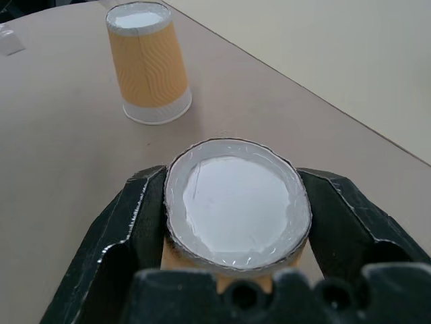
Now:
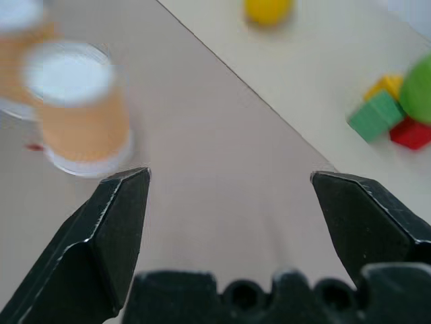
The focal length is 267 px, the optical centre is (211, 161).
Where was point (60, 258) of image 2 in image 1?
on the gripper
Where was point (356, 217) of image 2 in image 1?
on the gripper
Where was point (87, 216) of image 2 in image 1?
on the gripper
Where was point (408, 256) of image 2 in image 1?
on the gripper
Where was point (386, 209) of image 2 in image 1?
on the gripper
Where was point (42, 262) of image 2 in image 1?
on the gripper
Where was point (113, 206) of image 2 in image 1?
on the gripper
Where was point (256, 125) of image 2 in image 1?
out of view
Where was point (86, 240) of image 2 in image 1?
on the gripper
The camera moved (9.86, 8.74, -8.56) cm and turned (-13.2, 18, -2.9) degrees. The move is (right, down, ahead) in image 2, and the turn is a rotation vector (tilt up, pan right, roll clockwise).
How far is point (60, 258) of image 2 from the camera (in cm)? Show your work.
Same point in image 1: it moves with the camera, so can't triangulate
Estimated depth ≈ 5.4 cm
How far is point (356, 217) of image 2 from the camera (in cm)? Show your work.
Same point in image 1: it moves with the camera, so can't triangulate
Estimated depth ≈ 7.4 cm
